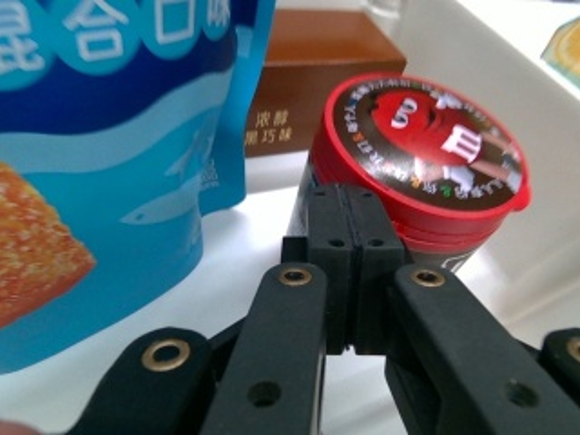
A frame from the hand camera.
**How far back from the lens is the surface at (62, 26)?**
The camera is 7.0 centimetres from the surface at (62, 26).

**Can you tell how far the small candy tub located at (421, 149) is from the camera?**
Around 9.6 centimetres.

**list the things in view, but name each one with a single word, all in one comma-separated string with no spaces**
gripper,pouch,box,tub

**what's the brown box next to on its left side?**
the blue snack pouch

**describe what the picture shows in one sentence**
A black gripper is in front of a red-lidded M&M's tub, with a blue snack pouch on the left and a brown box behind, all on a white surface.

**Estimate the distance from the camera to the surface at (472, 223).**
About 8.7 centimetres.

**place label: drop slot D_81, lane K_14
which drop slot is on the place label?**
D_81

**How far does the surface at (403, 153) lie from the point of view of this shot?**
Its depth is about 9.4 centimetres.

